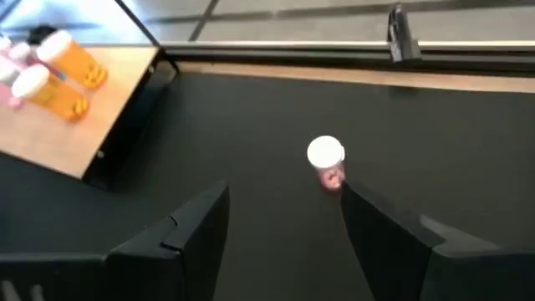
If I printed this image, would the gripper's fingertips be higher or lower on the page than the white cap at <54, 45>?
lower

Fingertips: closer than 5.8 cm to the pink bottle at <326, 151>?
no

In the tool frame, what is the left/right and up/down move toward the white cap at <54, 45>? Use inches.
left by 11.0 in, then up by 2.3 in

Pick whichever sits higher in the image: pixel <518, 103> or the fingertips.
pixel <518, 103>

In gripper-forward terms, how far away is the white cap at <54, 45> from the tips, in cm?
approximately 26.6 cm

